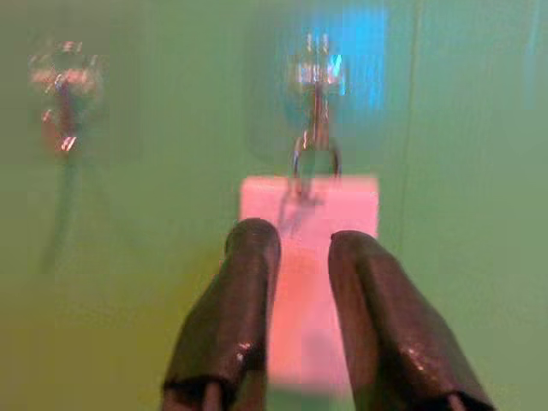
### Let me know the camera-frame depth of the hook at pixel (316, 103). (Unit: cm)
~13 cm.

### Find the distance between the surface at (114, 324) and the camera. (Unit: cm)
~14 cm.

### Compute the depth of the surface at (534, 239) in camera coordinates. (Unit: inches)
~6 in.

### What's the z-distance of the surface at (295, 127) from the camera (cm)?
~13 cm.

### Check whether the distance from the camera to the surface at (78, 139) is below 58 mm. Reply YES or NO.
NO.

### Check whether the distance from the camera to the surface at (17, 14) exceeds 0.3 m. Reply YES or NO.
NO.

